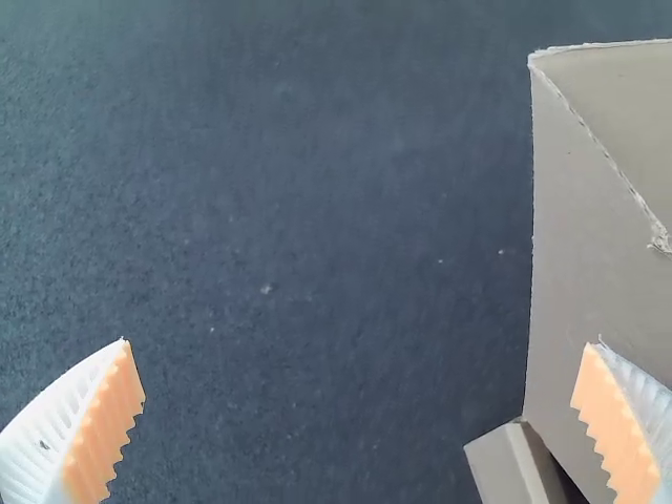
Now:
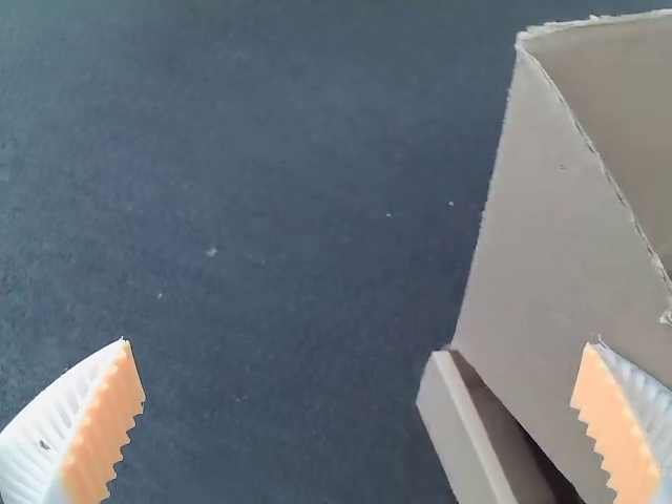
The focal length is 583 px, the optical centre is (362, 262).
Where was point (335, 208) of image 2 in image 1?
[383, 247]
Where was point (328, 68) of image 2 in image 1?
[375, 104]
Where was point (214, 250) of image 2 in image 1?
[263, 285]
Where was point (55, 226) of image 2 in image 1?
[94, 250]
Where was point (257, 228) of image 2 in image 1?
[305, 264]
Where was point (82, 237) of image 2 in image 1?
[123, 264]
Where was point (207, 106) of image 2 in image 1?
[253, 136]
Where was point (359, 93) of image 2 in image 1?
[407, 132]
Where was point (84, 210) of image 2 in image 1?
[125, 236]
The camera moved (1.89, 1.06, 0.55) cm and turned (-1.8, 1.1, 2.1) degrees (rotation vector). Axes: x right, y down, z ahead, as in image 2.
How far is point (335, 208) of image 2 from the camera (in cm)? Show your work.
Match in image 1: (383, 247)
Lens distortion: small
Without the rotation = (383, 247) rotated by (1.8, -1.1, -2.1) degrees = (371, 228)
Shift in x = 371 - 335 = 36 px
Pixels from centre = 371 - 362 = 9 px
Depth = (focal length * move right - pixels from centre * move ahead) / shift = (583 * 1.89 - 9 * 0.55) / 36 = (1101.87 - 4.95) / 36 = 1096.92 / 36 = 30.5 cm
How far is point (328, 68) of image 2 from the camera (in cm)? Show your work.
Match in image 1: (375, 104)
Lens distortion: too large to triangulate
Depth: about 34.1 cm
